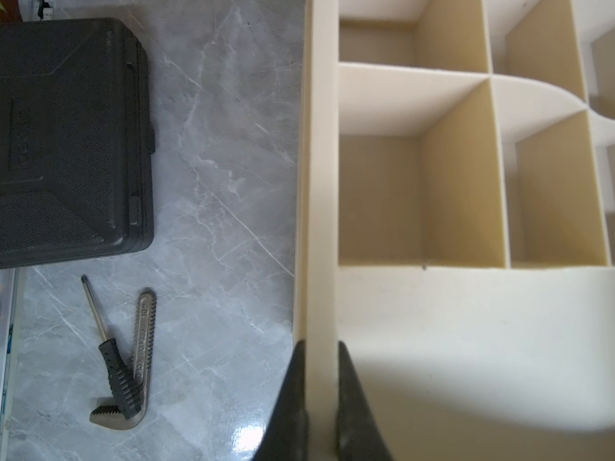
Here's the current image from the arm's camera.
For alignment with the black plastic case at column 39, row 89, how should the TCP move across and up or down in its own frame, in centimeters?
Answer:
left: 27.4 centimetres and up: 3.9 centimetres
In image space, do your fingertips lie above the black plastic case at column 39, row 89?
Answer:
no
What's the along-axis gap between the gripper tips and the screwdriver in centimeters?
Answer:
12.1 centimetres
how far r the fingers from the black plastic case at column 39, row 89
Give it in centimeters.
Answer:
36.9 centimetres
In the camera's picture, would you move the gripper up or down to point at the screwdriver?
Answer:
down
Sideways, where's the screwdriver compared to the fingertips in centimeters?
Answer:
left: 19.0 centimetres
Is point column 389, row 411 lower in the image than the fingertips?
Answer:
yes
